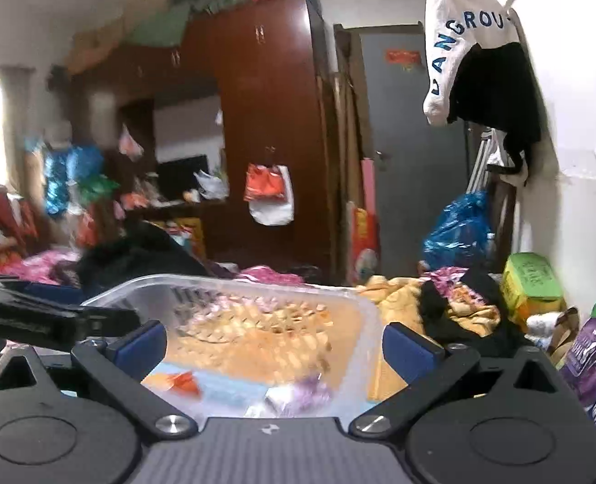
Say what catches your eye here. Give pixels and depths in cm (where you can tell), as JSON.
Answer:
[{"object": "green box", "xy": [530, 281], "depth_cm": 91.8}, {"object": "purple tissue pack", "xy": [303, 394]}]

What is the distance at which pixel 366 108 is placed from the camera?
2.51 m

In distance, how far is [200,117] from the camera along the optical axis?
3.07 meters

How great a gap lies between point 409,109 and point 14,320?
270.7 centimetres

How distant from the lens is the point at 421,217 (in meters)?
2.56

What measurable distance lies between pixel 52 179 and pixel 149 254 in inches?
89.32

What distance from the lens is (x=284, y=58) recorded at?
7.435 feet

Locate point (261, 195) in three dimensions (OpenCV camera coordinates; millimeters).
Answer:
(-269, -346, 2492)

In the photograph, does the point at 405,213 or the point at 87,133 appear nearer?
the point at 405,213

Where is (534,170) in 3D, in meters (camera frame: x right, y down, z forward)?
(0.939, -0.280, 1.090)

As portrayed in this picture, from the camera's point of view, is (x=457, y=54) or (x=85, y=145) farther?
(x=85, y=145)

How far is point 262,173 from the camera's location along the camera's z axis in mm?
2467

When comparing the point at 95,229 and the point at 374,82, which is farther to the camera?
the point at 95,229

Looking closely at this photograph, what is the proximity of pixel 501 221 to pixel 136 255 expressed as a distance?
64.71 inches

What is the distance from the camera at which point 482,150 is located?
5.330 ft

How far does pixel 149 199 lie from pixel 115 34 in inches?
70.61

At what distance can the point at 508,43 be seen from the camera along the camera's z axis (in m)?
0.97

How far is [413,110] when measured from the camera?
2.40m
